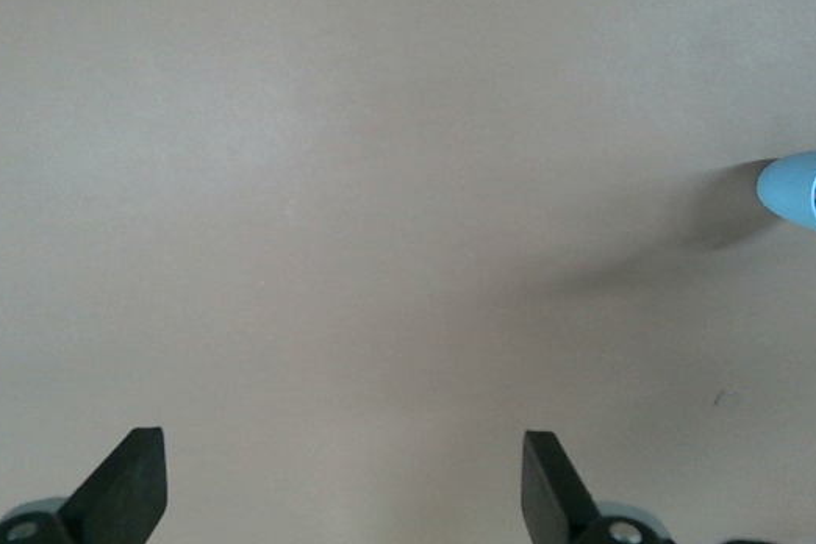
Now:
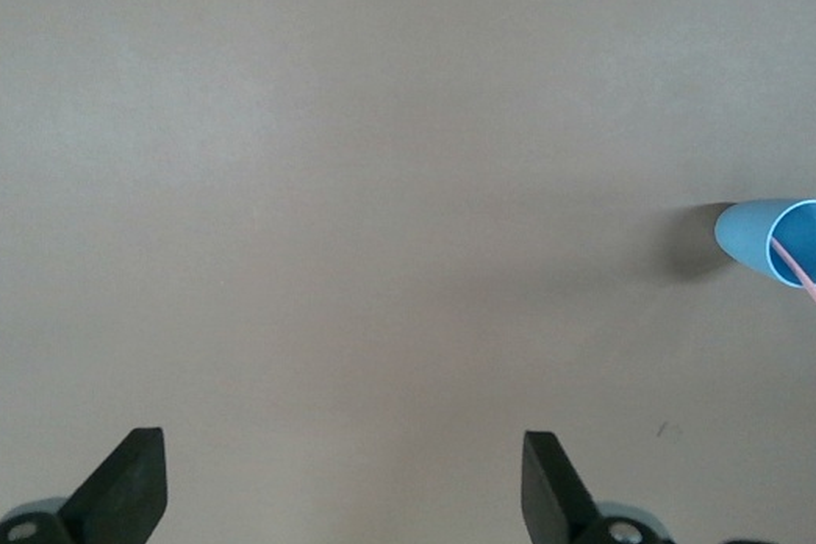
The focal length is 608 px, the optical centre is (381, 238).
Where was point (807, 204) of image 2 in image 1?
out of view
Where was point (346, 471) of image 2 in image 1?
[399, 460]
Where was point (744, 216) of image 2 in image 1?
[786, 171]
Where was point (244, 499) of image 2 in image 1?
[302, 494]
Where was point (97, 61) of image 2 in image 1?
[125, 80]
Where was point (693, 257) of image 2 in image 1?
[736, 218]
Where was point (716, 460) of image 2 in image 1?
[780, 426]
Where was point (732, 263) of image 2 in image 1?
[778, 221]
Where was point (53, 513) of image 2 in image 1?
on the gripper
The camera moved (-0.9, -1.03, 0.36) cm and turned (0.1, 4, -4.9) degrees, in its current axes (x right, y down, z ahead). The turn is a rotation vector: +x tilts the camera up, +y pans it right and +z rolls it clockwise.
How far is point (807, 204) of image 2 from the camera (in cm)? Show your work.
Same point in image 1: out of view, so can't triangulate
Depth: about 54.0 cm
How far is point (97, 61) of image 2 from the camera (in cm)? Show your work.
Same point in image 1: (125, 80)
Lens distortion: small
With the camera's turn undone = (125, 80) rotated by (-0.1, -4, 4.9) degrees = (89, 52)
Shift in y = 52 - 61 = -9 px, too small to triangulate
Depth: about 59.0 cm
